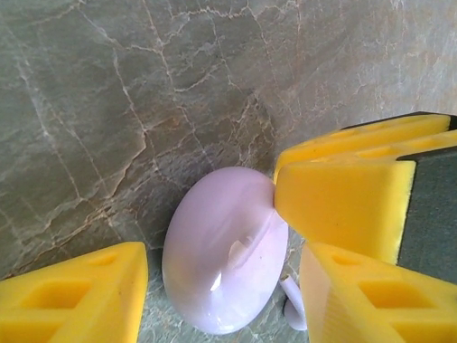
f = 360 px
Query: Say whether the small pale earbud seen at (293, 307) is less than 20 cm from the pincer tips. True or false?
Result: True
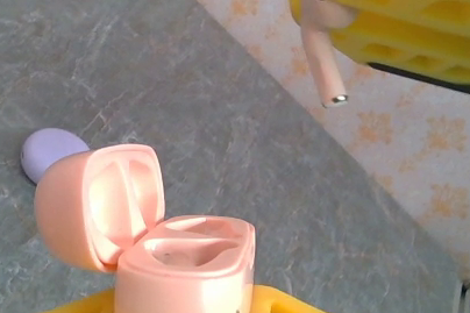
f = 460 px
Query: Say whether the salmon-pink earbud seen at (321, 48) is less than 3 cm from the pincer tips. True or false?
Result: False
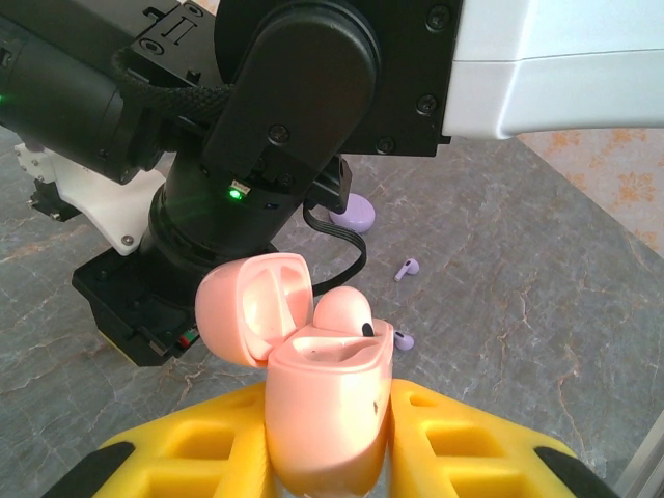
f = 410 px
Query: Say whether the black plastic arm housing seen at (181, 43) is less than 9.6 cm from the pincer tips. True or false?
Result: False
